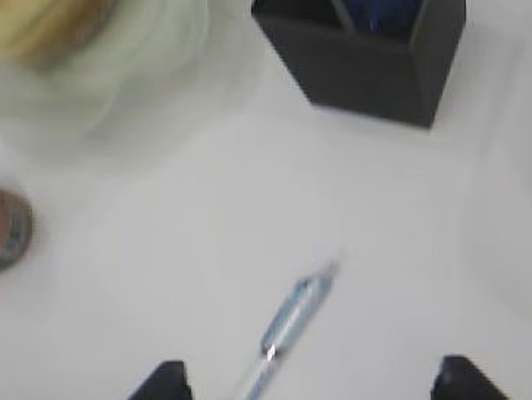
The horizontal offset in the image from the tool tip to the blue pen at 309,291 is five millimetres to the right.
The remaining forward travel before the fingers are even with the blue pen at 309,291 is two hundred thirty-six millimetres.
